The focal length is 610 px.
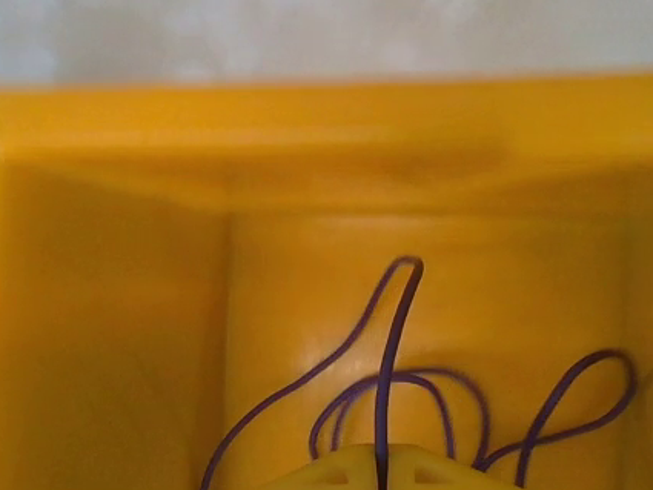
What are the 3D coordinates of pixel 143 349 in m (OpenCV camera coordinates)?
(-0.036, 0.021, 0.124)

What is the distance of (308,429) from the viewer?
153 mm

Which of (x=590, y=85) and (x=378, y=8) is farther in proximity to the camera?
(x=378, y=8)

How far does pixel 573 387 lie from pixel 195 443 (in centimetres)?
9.0

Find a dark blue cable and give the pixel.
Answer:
(387, 377)

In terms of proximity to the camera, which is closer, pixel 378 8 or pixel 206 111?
pixel 206 111

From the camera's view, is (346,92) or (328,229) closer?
(346,92)

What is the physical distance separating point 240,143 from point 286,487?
0.147ft

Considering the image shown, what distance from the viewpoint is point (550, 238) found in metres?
0.139

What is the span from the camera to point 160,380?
0.130m

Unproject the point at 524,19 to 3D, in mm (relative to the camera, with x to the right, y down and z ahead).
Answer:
(50, -56, 147)

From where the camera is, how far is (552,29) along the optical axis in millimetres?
145

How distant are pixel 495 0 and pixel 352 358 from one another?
0.097m

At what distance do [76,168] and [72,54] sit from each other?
0.105 meters

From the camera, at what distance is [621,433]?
13.1 centimetres

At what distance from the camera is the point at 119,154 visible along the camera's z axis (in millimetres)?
87

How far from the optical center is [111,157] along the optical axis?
0.089 meters

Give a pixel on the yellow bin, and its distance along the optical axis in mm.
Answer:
(83,337), 106 mm

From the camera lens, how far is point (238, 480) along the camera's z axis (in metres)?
0.157
